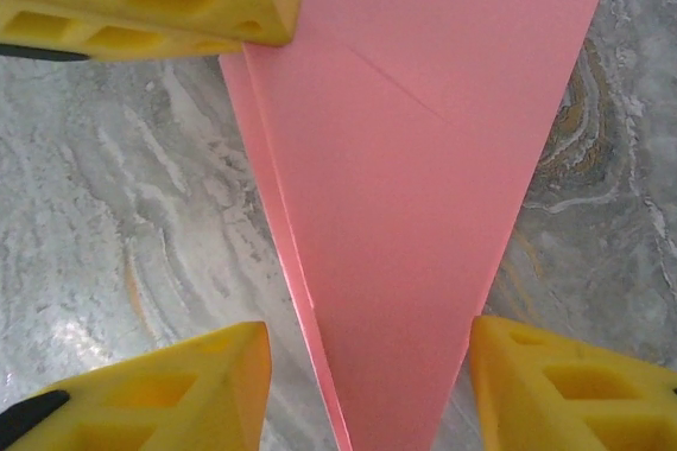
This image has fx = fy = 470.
Tell me which way, left or right, the TCP should go for the marble @ (128, 242). left
If I'm the end effector, what's the offset to the pink paper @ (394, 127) from my fingertips? No need to be exact. right 1 cm, then up 3 cm, then forward 4 cm
Tell me how much farther the gripper must advance to line up with the marble @ (128, 242). No need to be exact. 4 cm
